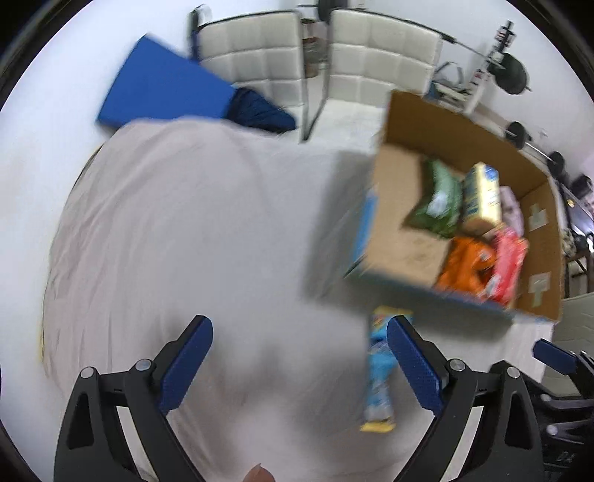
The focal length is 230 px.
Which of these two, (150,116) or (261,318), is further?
(150,116)

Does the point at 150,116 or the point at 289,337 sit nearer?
the point at 289,337

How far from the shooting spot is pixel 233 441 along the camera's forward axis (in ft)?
0.689

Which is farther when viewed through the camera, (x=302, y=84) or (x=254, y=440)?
(x=302, y=84)

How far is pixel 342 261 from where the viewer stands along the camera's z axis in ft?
0.907

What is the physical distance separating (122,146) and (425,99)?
55.8cm

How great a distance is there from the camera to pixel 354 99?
2.358 feet

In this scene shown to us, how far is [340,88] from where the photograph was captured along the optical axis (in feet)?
2.247

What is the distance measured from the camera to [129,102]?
36.2cm

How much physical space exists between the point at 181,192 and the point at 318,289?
0.828 feet

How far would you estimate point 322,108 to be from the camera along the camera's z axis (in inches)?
28.83

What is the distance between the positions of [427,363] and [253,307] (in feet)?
0.733

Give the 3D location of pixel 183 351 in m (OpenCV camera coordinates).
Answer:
(-0.046, 0.040, 0.077)

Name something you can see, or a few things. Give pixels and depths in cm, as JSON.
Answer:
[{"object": "blue packet", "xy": [378, 371], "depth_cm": 23.1}, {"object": "cloth-covered table", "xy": [166, 241], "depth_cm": 29.3}, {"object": "box", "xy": [464, 126], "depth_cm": 22.2}, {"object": "blue mat", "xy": [163, 93], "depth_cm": 43.2}]

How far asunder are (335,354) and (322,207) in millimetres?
187

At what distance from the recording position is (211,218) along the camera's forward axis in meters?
0.300

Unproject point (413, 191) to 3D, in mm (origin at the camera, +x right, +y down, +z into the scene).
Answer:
(164, -86, 289)

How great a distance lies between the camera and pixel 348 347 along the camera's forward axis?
246 mm
